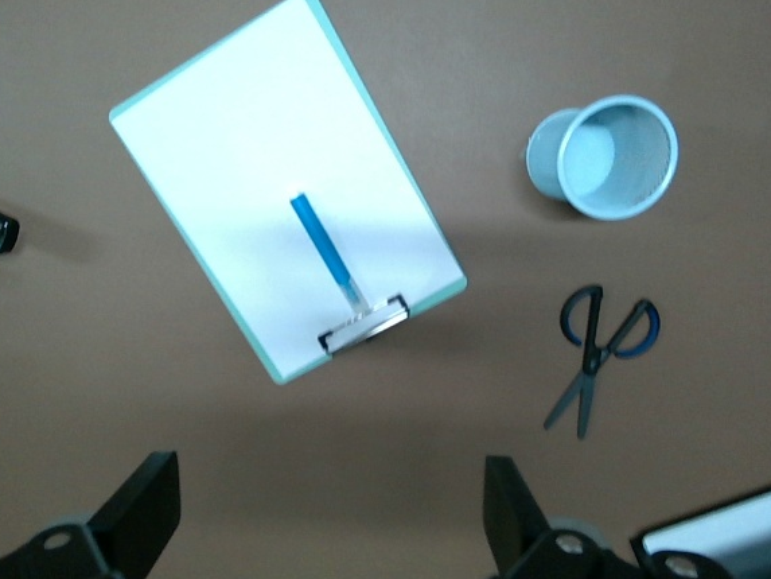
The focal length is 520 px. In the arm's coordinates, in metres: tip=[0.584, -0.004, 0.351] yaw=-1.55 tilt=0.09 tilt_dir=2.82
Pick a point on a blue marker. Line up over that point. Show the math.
Blue marker: pixel (300, 203)
Going straight down, the gripper lands at: (366, 269)
Offset right in the image ≈ -0.061 m
Offset up in the image ≈ 0.064 m
Image right, in the arm's axes = (cos(yaw), sin(yaw)) = (cos(-1.55), sin(-1.55)) = (0.021, -1.000)
Image up, in the arm's axes = (-sin(yaw), cos(yaw)) = (1.000, 0.021)
Move = offset right × image right + offset up × image up = -0.061 × (0.021, -1.000) + 0.064 × (1.000, 0.021) = (0.063, 0.062) m
Goal = tip + move = (0.584, -0.004) + (0.063, 0.062) = (0.647, 0.058) m
Distance to move = √(0.063² + 0.062²) = 0.088 m
Lined up to begin with (within 0.02 m)? 0.088 ≥ 0.02, so no
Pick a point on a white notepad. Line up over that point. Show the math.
White notepad: pixel (267, 119)
Going straight down, the gripper lands at: (366, 269)
Offset right in the image ≈ -0.091 m
Offset up in the image ≈ 0.142 m
Image right, in the arm's axes = (cos(yaw), sin(yaw)) = (cos(-1.55), sin(-1.55)) = (0.021, -1.000)
Image up, in the arm's axes = (-sin(yaw), cos(yaw)) = (1.000, 0.021)
Move = offset right × image right + offset up × image up = -0.091 × (0.021, -1.000) + 0.142 × (1.000, 0.021) = (0.140, 0.094) m
Goal = tip + move = (0.584, -0.004) + (0.140, 0.094) = (0.724, 0.090) m
Distance to move = √(0.140² + 0.094²) = 0.169 m
Lined up to begin with (within 0.02 m)? 0.169 ≥ 0.02, so no
